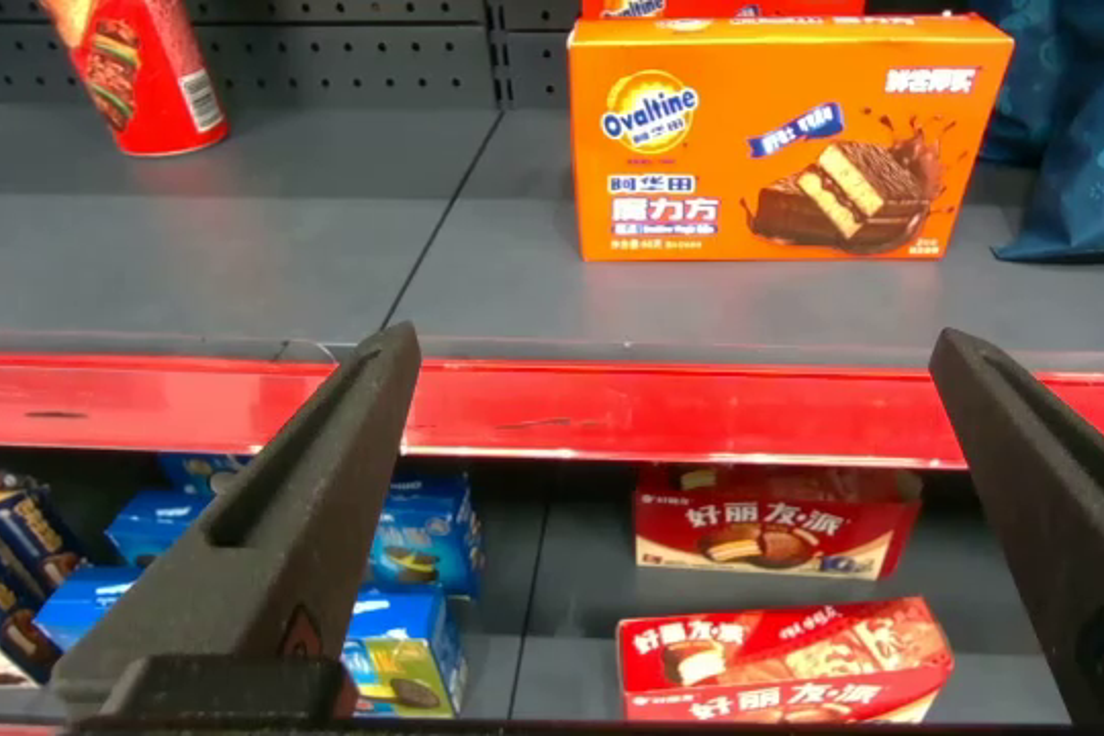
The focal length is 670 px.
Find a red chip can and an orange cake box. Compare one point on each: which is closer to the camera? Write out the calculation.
Red chip can: at (142, 70), depth ≈ 39.2 cm
Orange cake box: at (786, 135), depth ≈ 27.8 cm
Comparison: 27.8 < 39.2
Closer to the camera: orange cake box
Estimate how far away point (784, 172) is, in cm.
28.8
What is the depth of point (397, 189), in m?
0.383
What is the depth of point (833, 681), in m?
0.462
